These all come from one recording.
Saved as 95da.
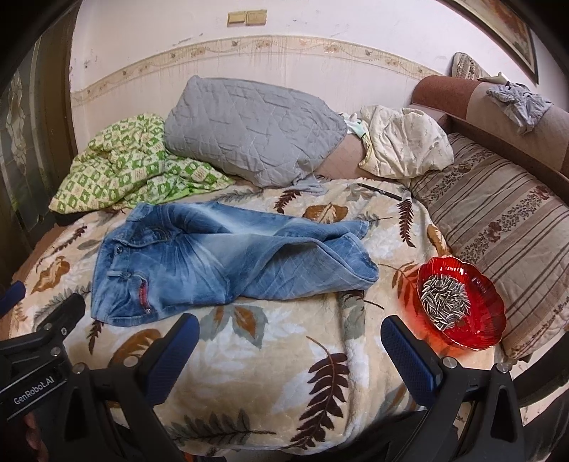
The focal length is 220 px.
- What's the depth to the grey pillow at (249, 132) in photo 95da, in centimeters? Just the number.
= 56.9
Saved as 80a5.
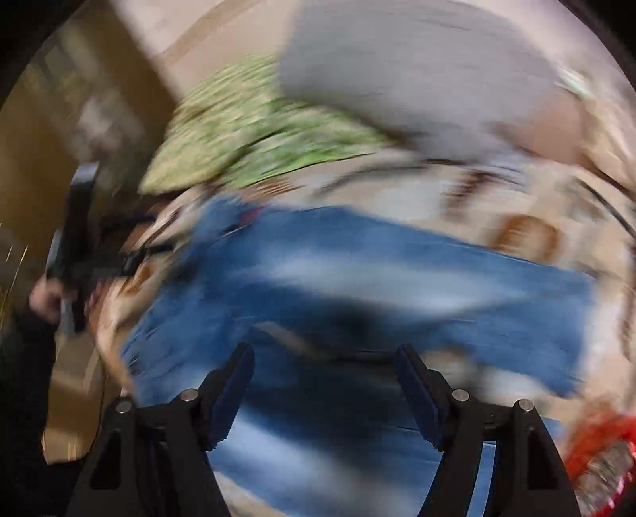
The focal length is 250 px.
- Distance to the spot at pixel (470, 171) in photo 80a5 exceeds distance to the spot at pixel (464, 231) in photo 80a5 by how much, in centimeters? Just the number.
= 4.4
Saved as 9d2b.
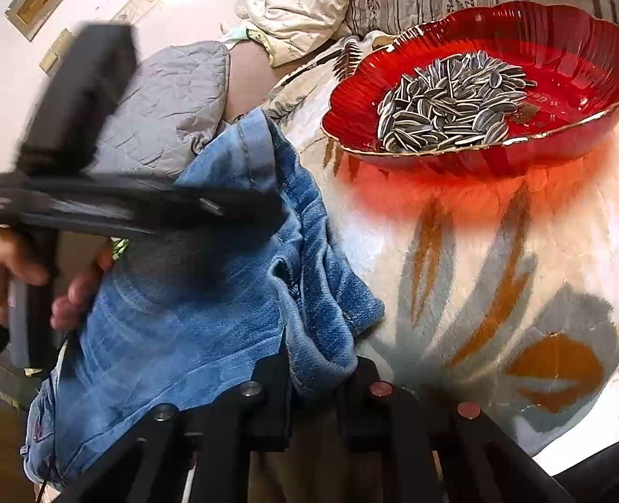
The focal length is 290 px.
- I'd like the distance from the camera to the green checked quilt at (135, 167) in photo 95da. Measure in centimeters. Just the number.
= 50.7
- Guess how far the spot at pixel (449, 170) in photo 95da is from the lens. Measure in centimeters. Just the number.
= 52.9
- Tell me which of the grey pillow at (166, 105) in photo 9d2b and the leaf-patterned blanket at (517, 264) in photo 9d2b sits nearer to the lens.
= leaf-patterned blanket
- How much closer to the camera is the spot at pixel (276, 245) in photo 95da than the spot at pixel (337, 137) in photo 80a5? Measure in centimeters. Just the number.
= 15.8
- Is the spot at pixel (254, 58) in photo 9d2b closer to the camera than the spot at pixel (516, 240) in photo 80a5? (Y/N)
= N.
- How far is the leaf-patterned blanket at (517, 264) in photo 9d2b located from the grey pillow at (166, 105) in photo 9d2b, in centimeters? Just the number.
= 64.5
